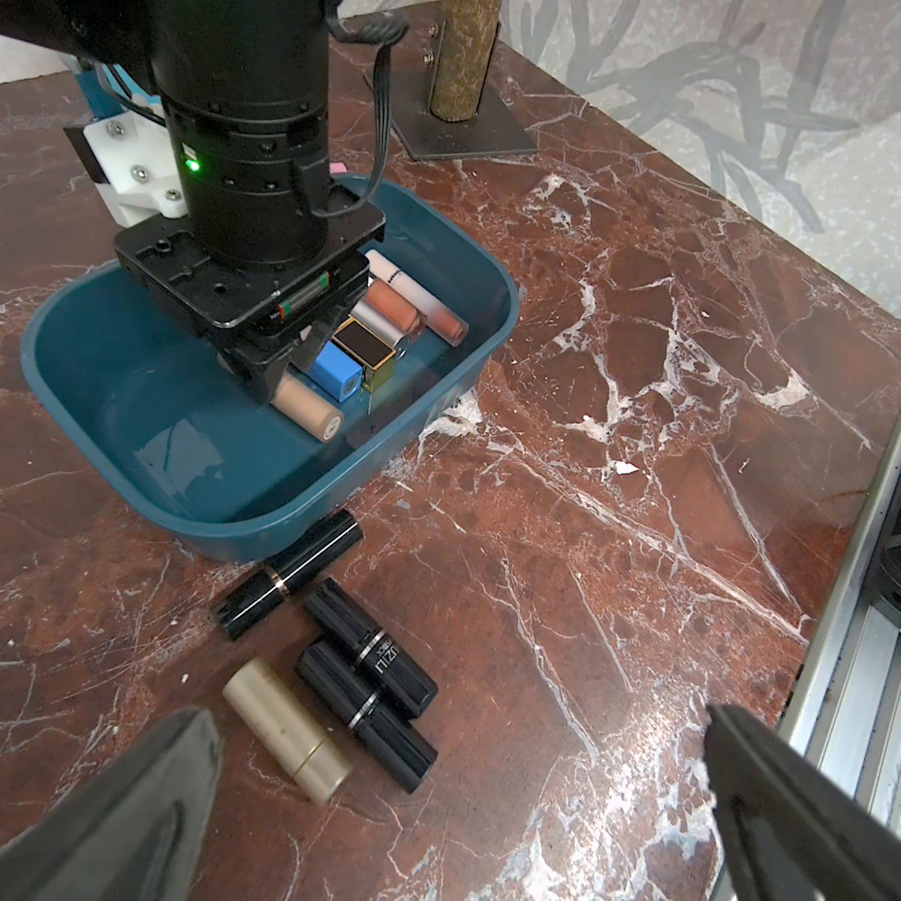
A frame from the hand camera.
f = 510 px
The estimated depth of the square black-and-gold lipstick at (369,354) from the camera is 32.4 cm.
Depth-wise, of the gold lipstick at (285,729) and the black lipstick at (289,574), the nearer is the gold lipstick.
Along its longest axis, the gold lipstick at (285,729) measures 6.4 cm.
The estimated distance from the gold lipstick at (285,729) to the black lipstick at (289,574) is 6.5 cm.
